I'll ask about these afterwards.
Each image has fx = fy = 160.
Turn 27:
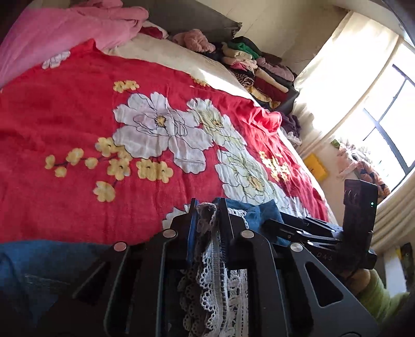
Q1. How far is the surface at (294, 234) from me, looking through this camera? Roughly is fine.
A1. I'd say 16 centimetres.

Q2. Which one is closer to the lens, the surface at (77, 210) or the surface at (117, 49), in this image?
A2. the surface at (77, 210)

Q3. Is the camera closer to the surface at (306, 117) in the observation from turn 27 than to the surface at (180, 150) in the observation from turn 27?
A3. No

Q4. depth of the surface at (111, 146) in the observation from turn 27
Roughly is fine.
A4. Around 16 centimetres.

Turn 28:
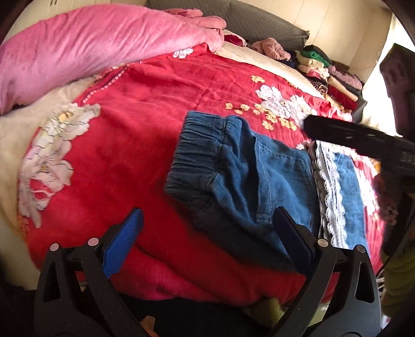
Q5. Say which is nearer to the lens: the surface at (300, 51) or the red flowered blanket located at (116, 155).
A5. Going with the red flowered blanket located at (116, 155).

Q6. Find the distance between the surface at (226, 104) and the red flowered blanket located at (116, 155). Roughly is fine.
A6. Straight line: 21 centimetres.

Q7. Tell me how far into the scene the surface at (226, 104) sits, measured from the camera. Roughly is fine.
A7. Roughly 27 centimetres from the viewpoint.

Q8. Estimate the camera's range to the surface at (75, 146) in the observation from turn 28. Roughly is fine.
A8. It's roughly 13 centimetres from the lens.

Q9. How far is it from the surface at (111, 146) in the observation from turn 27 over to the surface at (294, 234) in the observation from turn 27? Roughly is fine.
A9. approx 24 centimetres

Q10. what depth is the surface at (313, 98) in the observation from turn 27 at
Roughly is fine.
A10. That's 149 centimetres.

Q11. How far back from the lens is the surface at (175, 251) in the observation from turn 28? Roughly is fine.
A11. 11 centimetres or so.

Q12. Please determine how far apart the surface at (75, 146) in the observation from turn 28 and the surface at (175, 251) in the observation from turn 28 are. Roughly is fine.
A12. Best guess: 15 centimetres.

